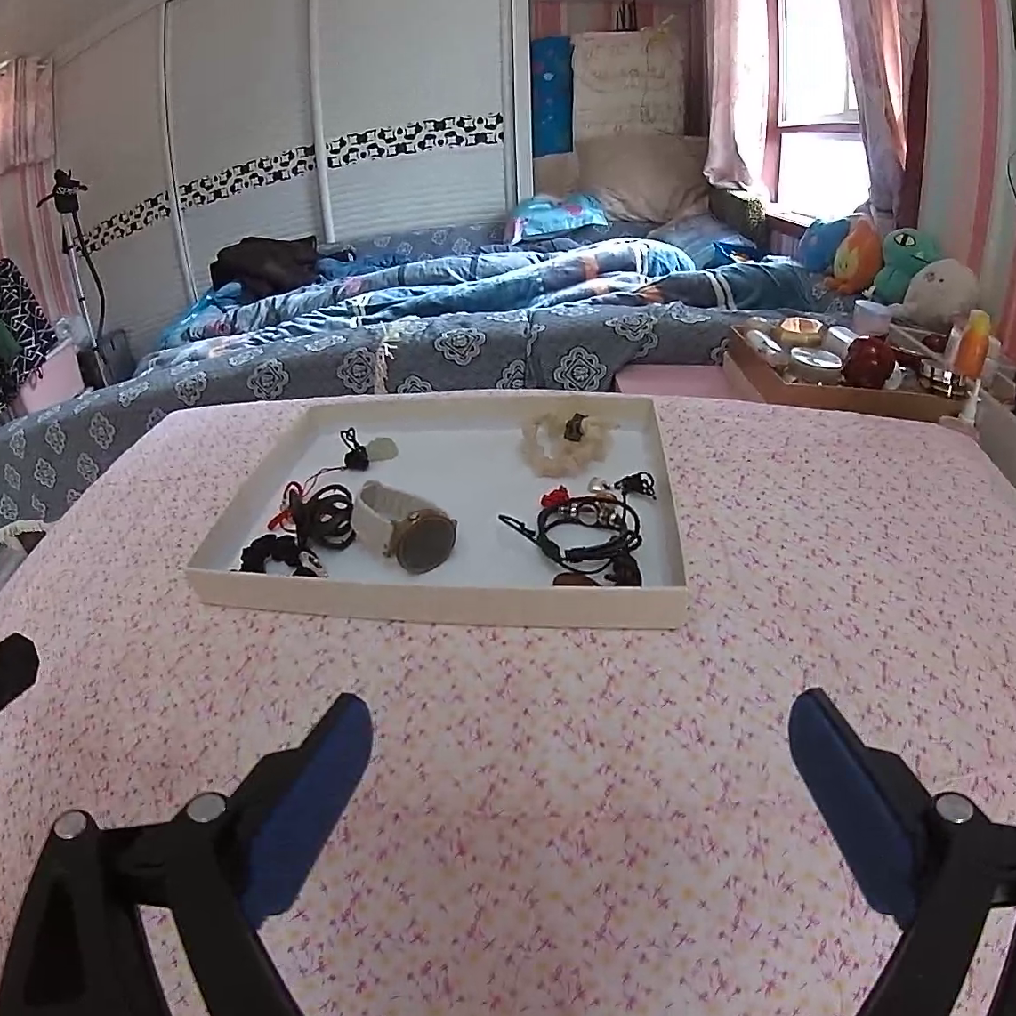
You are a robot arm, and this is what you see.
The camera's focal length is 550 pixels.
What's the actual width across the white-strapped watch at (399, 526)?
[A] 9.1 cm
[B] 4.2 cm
[B]

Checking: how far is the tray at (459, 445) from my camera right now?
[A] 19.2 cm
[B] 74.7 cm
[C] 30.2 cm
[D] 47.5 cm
[D]

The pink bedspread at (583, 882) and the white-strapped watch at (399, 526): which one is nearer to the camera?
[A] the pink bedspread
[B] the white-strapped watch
[A]

